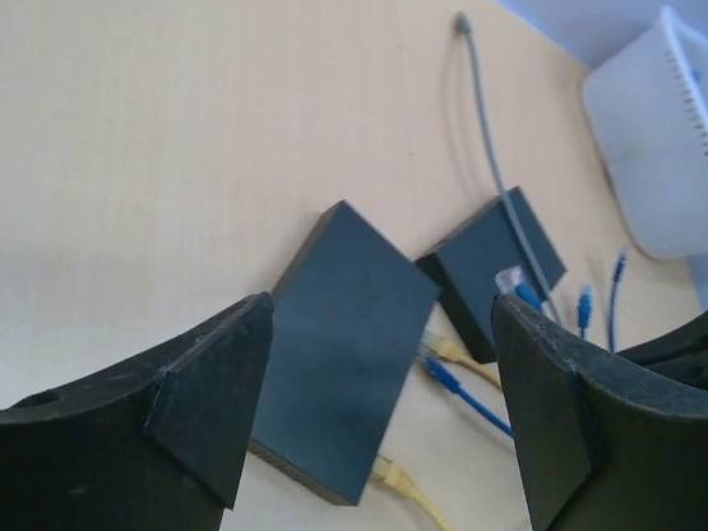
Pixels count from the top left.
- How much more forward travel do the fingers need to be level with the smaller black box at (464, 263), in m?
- 0.155 m
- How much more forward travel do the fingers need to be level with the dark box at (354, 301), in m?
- 0.090 m
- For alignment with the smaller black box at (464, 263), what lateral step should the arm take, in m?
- 0.056 m to the right
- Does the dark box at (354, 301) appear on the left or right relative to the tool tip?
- Left
